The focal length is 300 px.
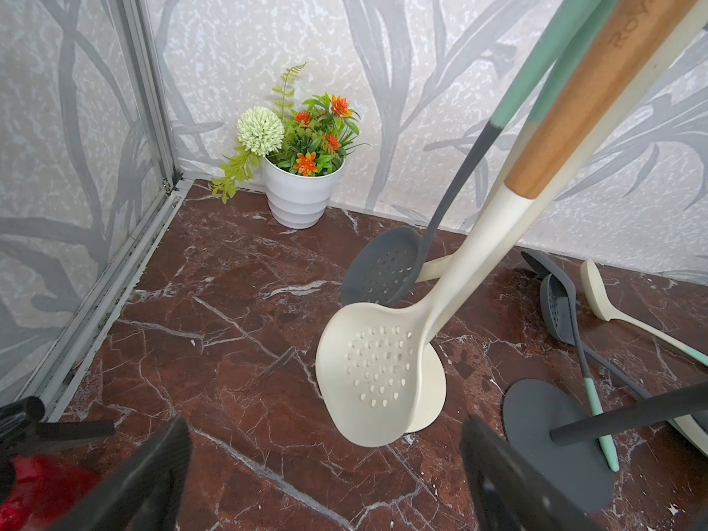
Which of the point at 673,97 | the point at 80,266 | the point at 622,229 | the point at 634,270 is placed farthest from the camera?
the point at 634,270

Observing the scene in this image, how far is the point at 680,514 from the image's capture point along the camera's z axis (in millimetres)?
395

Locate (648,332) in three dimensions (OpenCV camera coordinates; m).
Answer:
(0.515, 0.111, 0.577)

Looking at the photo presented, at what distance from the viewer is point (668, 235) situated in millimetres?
663

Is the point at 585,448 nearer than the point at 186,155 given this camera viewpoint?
Yes

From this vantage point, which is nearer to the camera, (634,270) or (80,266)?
(80,266)

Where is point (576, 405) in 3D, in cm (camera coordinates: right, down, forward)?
(30.4, 18.1, 44.2)

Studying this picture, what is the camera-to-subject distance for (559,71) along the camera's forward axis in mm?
152

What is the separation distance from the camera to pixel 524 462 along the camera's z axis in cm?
7.8

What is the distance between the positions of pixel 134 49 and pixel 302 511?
1.865 feet

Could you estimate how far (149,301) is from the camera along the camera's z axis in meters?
0.364

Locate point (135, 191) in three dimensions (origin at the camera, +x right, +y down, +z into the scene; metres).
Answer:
(-0.364, -0.114, 0.462)

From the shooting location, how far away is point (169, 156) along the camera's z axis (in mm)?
500

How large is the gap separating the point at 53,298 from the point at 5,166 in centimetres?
15.4

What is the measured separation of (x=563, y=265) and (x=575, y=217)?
9.0 centimetres

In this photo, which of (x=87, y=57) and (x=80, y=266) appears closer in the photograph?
(x=87, y=57)

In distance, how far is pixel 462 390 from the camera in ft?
1.350

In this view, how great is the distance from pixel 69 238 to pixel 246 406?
0.990ft

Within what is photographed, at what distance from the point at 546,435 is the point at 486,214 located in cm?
36.3

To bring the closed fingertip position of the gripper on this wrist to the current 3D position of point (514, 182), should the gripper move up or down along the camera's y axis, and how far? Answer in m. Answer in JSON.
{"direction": "up", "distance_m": 0.088}

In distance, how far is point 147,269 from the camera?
0.389 meters

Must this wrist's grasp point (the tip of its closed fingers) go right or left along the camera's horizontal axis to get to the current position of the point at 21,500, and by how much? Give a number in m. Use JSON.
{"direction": "left", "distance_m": 0.199}

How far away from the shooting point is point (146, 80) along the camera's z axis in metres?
0.403

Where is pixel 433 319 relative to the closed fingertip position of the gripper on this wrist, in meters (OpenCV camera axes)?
(0.065, -0.014, 0.126)

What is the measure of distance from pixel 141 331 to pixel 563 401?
0.563m

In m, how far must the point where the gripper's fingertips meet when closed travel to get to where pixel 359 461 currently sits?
0.276

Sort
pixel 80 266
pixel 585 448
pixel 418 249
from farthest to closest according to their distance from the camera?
pixel 585 448 > pixel 80 266 > pixel 418 249
